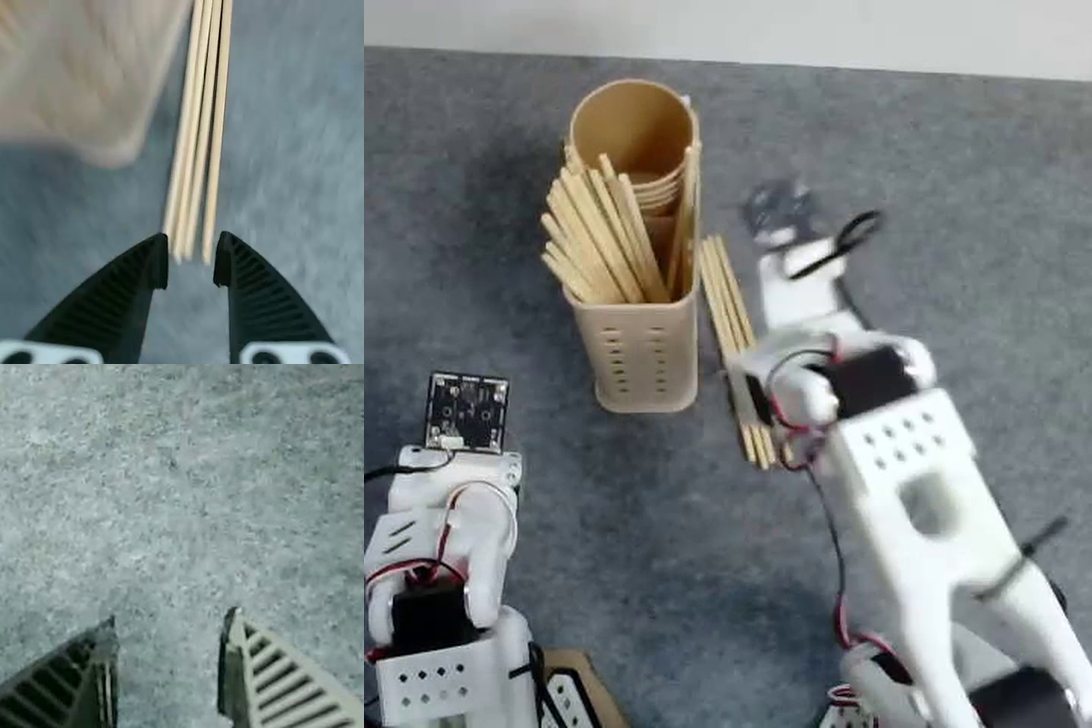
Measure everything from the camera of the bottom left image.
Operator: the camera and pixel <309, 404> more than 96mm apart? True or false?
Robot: true
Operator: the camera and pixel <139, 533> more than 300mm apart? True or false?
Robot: false
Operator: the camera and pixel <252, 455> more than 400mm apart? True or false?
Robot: false
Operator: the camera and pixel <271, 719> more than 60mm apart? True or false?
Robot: true
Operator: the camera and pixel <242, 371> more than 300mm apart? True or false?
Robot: false
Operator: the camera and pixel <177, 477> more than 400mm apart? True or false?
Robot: false
